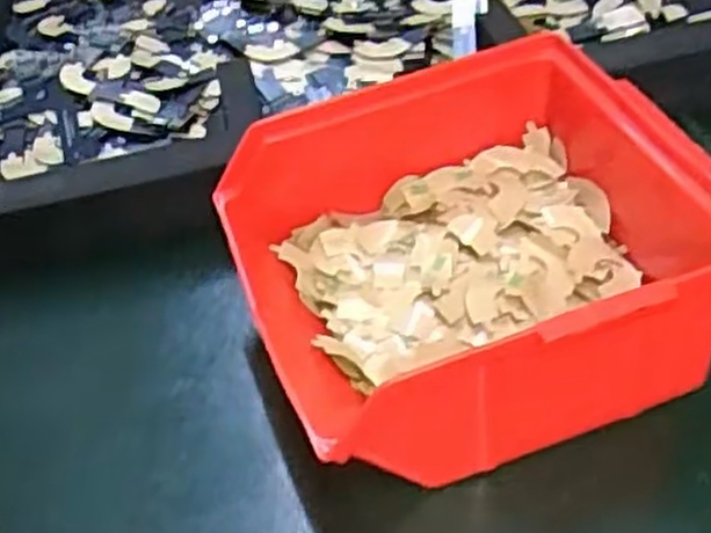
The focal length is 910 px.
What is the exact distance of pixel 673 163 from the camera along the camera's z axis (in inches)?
10.71

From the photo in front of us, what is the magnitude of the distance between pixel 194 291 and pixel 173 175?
45mm

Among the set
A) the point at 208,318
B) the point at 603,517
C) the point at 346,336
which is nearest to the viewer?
the point at 603,517

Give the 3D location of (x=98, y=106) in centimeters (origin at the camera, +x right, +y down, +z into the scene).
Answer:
(-11.4, -7.1, 39.2)

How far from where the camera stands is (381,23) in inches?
16.62

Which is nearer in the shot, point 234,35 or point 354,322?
point 354,322

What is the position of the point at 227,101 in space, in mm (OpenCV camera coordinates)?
(-57, -74, 401)

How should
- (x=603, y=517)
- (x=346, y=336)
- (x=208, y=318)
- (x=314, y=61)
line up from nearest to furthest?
1. (x=603, y=517)
2. (x=346, y=336)
3. (x=208, y=318)
4. (x=314, y=61)

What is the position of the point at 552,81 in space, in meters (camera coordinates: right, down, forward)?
(0.069, -0.065, 0.320)

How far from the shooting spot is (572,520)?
0.879 feet

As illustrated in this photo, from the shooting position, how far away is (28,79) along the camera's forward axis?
0.41 meters

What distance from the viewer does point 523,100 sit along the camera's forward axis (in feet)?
1.07

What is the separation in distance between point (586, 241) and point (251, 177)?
0.12m

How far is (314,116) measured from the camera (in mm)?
302

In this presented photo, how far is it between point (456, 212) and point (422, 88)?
0.04m

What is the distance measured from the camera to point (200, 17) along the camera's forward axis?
434 mm

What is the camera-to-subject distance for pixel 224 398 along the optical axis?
30.7cm

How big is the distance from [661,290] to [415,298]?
3.58 inches

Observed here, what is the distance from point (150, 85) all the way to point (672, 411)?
0.841 feet

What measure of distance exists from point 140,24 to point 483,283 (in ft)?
0.79

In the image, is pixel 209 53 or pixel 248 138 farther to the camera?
pixel 209 53

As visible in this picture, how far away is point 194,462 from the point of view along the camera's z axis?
0.29 metres

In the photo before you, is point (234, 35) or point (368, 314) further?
point (234, 35)
